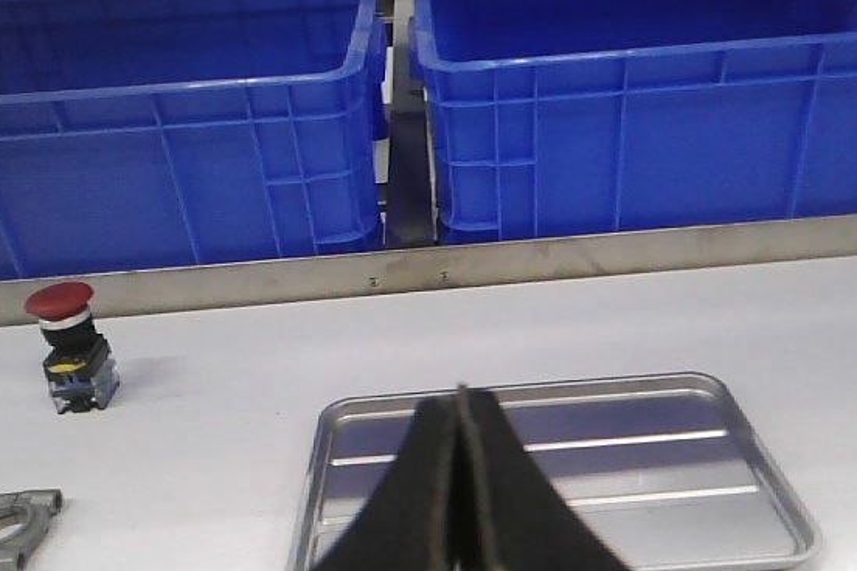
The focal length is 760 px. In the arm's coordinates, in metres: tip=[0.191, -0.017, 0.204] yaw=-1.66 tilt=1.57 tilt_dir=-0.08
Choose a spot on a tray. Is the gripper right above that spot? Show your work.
Tray: at (657, 458)
Spot straight below the gripper: below the image
Offset right in the image ~ 0.096 m
Offset up in the image ~ 0.245 m
Image right, in the arm's axes = (cos(yaw), sin(yaw)) = (cos(-1.66), sin(-1.66)) = (-0.089, -0.996)
Image up, in the arm's axes = (-sin(yaw), cos(yaw)) = (0.996, -0.089)
Move = offset right * image right + offset up * image up = 0.096 * (-0.089, -0.996) + 0.245 * (0.996, -0.089) = (0.235, -0.117) m
Goal = tip + move = (0.191, -0.017) + (0.235, -0.117) = (0.426, -0.134) m
Length of the move = sqrt(0.235**2 + (-0.117)**2) = 0.263 m
Lined up (within 0.02 m)? 0.263 >= 0.02, so no
